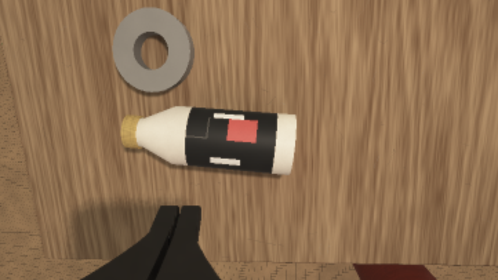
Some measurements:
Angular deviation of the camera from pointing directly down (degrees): 9
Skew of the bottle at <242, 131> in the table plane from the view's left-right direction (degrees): 5
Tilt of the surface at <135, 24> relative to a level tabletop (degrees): 0
